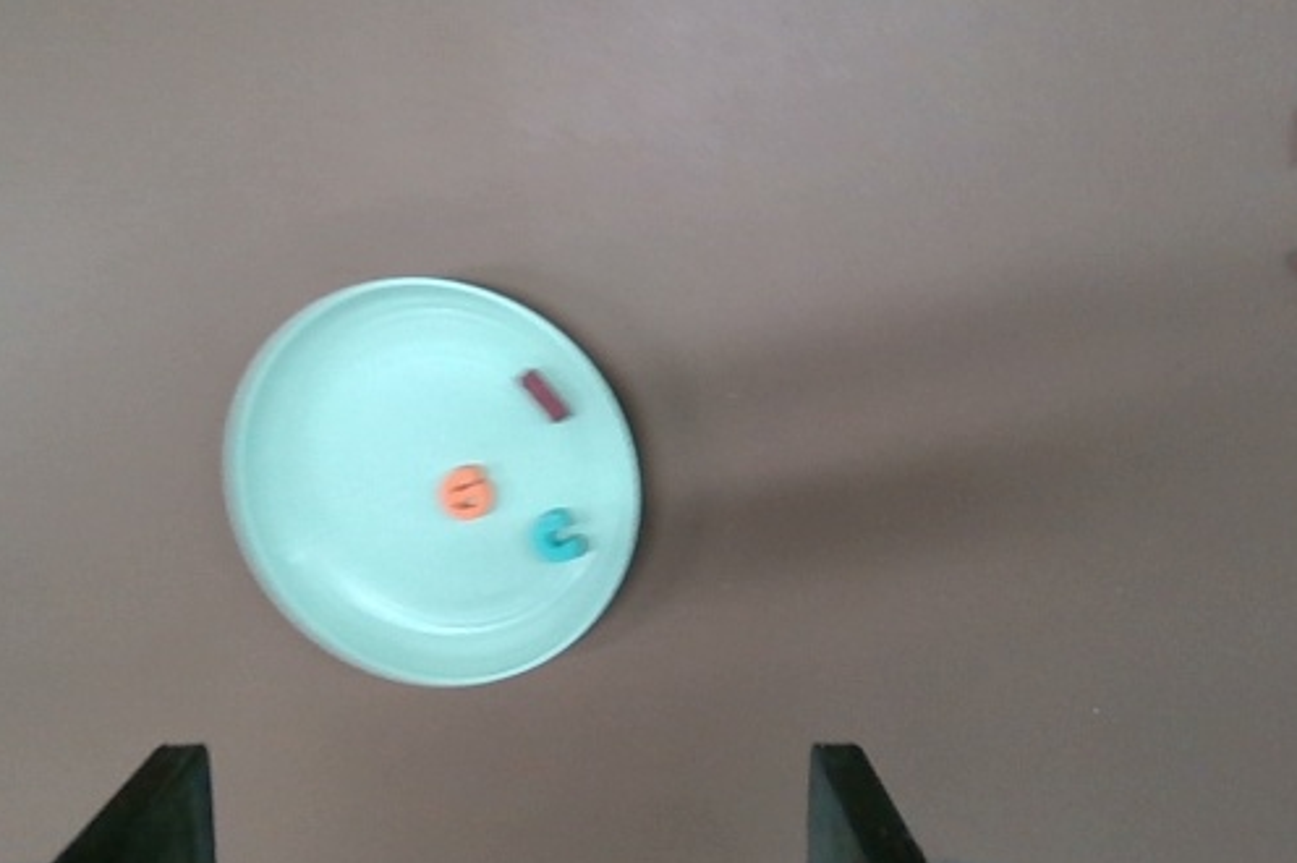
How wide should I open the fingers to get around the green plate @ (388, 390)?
About 19.9 centimeters.

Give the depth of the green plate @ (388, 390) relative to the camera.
About 48.3 centimeters.

